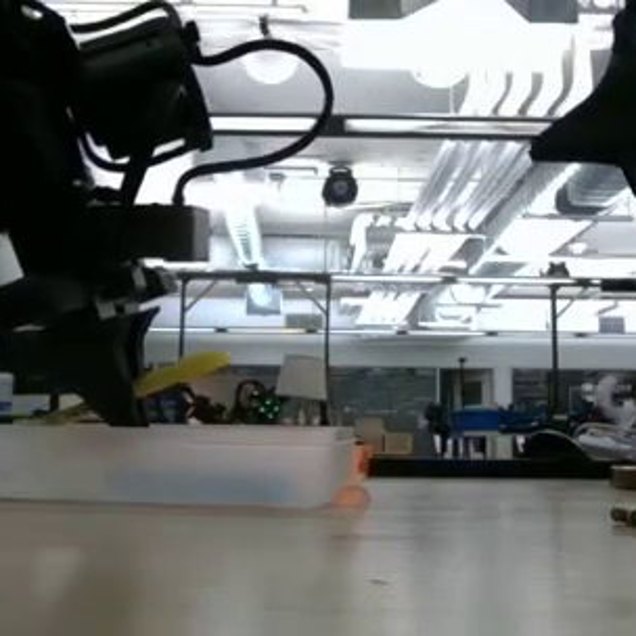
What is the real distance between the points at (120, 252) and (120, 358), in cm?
6.0
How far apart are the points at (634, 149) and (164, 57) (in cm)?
33.3
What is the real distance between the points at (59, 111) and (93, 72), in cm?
3.0
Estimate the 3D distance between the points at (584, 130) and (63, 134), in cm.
35.1
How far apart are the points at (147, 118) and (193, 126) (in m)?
0.028
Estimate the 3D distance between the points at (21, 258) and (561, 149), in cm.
37.9
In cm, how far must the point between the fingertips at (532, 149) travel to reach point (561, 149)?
2.1
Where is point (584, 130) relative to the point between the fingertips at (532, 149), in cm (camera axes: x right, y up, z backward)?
2.7, 0.4, 2.8
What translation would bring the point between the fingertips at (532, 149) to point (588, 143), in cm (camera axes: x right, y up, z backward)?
3.2, -0.3, 2.3
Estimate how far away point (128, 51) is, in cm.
37.6
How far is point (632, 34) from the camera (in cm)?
50.0
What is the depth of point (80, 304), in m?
0.325
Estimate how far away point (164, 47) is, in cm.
37.5
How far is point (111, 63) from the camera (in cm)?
37.2
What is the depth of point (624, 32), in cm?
50.7
